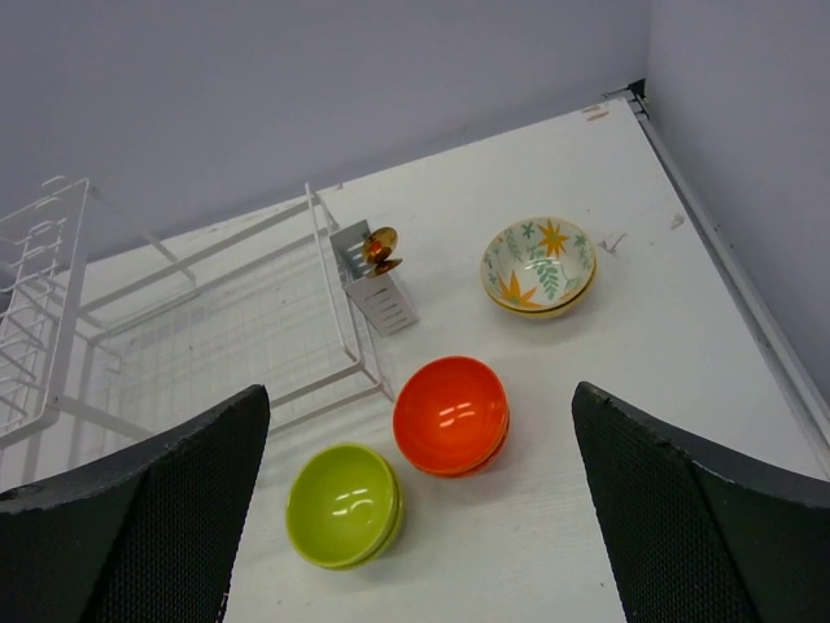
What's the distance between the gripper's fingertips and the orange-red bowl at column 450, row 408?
376 mm.
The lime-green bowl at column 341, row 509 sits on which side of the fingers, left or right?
Left.
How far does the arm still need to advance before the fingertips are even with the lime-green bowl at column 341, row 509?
96 mm.
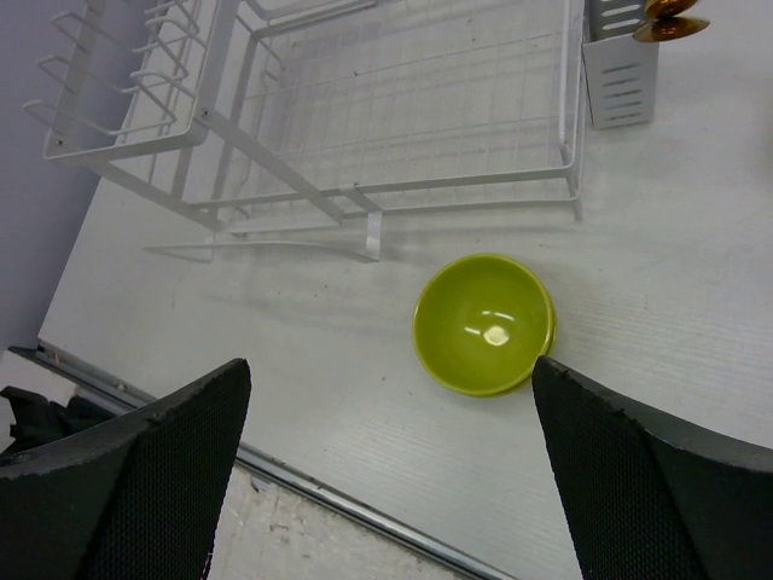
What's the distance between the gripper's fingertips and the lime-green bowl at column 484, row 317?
269 mm.
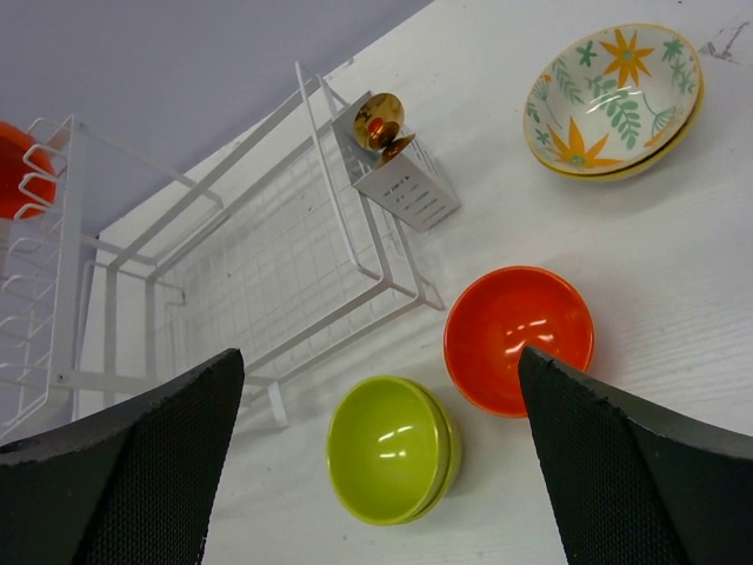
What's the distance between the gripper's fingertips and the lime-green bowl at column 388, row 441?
277 mm.
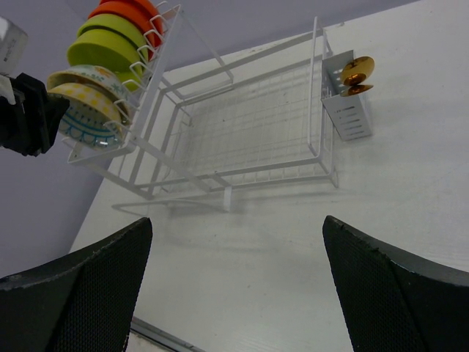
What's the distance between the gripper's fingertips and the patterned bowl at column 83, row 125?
386 mm.
